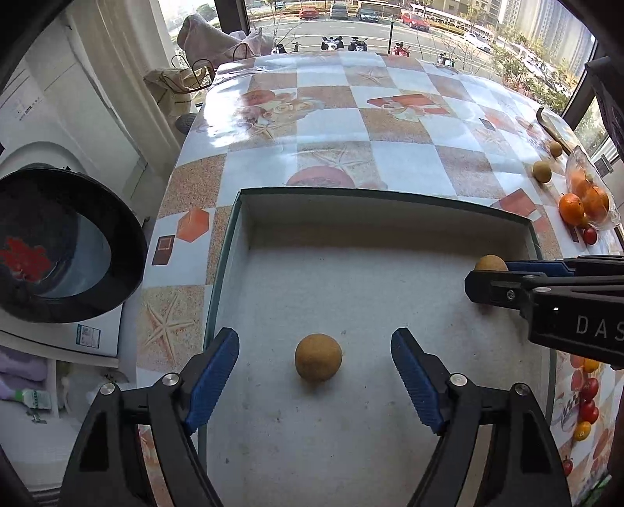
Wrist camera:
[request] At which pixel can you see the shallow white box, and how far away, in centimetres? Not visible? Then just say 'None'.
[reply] <390, 218>, 14.7 cm
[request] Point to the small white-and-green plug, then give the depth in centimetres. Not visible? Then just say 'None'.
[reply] None
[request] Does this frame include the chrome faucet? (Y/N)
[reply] N
